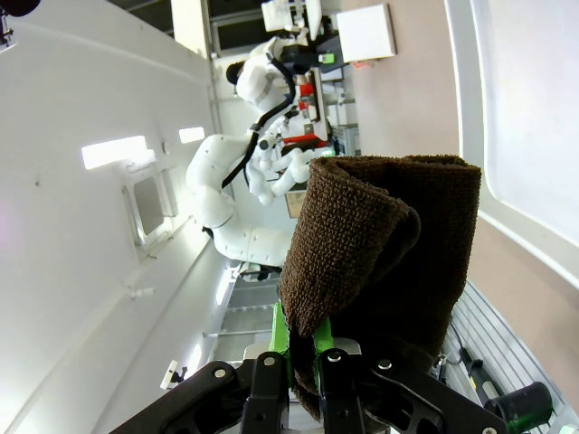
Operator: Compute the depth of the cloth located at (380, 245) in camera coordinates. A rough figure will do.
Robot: approximately 4 inches
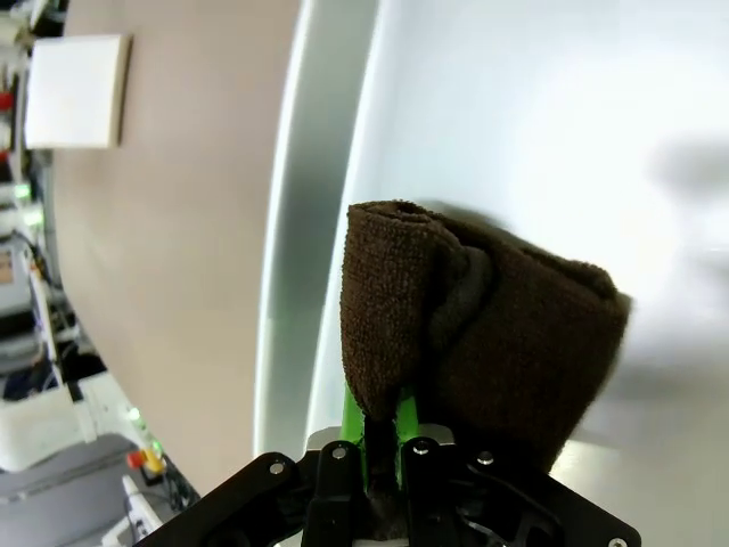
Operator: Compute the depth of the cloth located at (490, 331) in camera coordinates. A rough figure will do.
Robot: approximately 5 inches
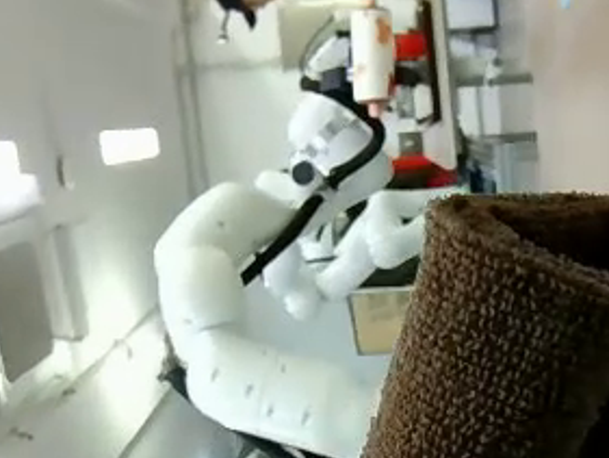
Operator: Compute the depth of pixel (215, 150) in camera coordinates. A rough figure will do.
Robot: approximately 224 inches
